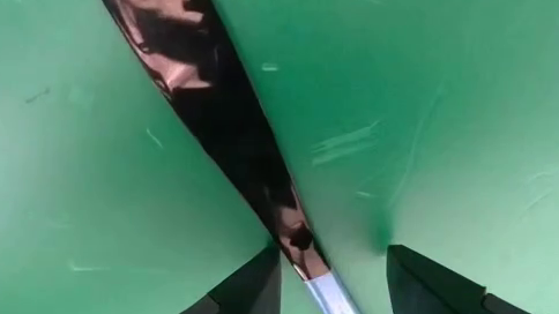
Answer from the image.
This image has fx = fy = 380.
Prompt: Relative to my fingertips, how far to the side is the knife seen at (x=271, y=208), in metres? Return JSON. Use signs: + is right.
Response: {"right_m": -0.017}

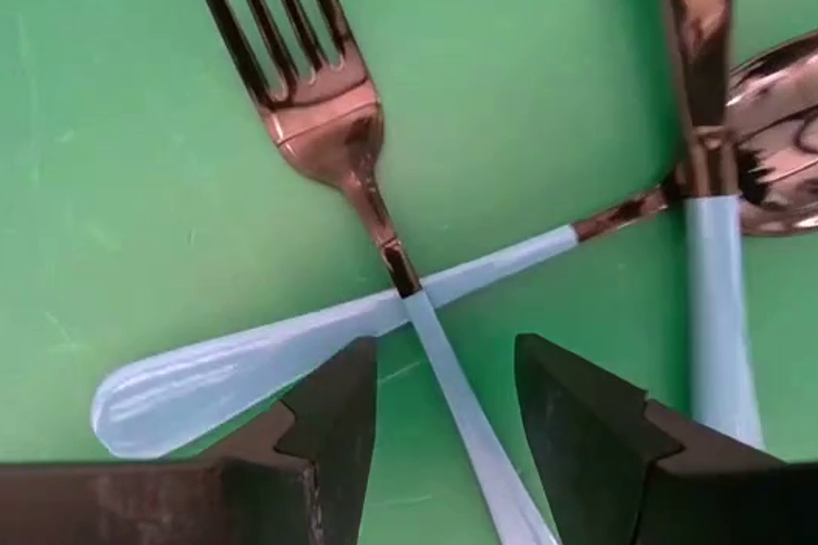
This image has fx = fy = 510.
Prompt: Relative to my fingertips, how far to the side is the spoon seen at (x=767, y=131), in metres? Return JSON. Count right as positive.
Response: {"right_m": 0.067}

